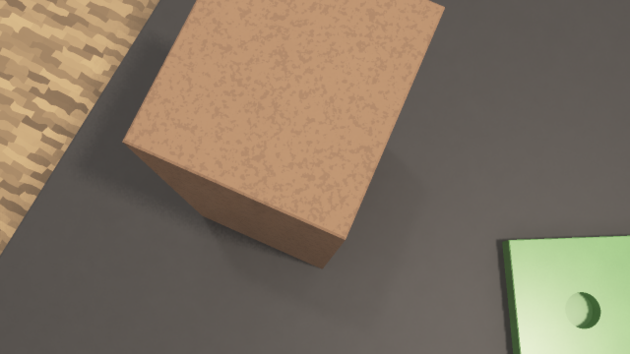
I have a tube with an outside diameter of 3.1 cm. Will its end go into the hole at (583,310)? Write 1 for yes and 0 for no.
0
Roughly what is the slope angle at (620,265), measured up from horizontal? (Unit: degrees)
0°
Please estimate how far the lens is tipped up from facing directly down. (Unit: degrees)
12°
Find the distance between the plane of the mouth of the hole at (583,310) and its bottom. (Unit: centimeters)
1.0 cm
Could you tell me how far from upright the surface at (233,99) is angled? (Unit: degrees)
90°
